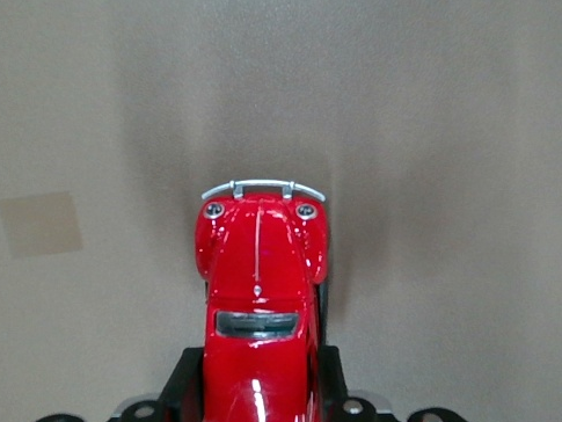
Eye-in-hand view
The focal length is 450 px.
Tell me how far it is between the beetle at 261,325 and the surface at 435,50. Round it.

0.11 metres

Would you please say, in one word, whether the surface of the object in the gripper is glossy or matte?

Glossy

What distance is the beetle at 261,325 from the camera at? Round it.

0.14 metres

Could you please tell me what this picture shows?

A shiny red toy car with a silver bumper is held between black gripper jaws above a plain grey surface, with a tan patch on the left.

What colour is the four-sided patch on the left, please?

The patch is tan.

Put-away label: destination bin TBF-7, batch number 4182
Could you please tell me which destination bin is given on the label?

Bin TBF-7

